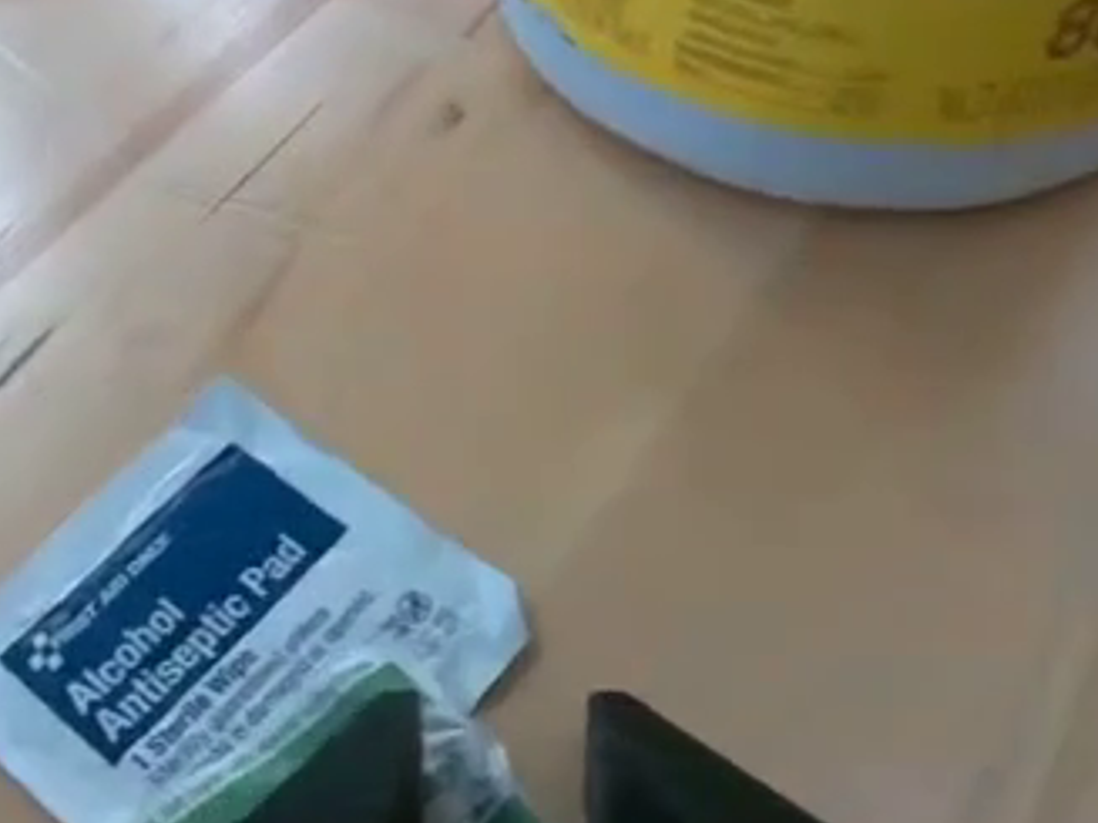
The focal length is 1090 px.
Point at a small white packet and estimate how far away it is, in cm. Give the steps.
Pixel: (243, 572)
Edges: (61, 818), (384, 495)
Span in pixels = √((384 − 61)² + (818 − 495)²) = 457 px
Physical span ≈ 4.8 cm
Depth = focal length × physical span ÷ span in pixels = 1090 × 4.8 ÷ 457 = 11.4 cm
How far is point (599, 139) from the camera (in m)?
0.147
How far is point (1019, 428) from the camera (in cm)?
11.9
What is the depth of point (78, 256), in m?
0.145
